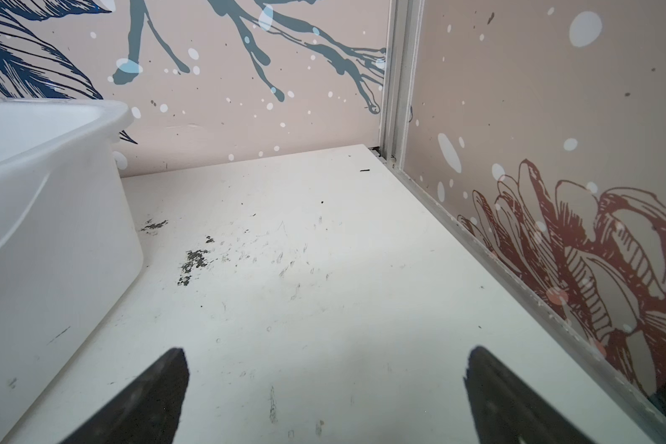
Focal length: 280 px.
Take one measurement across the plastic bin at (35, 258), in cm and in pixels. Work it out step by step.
Actual size ≈ 21.2 cm
Opposite edges: (34, 100), (34, 400)
Size in the image = 400 − 100 = 300 px
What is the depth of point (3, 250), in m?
0.14
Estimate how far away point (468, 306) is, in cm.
24.7
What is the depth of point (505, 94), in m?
0.30
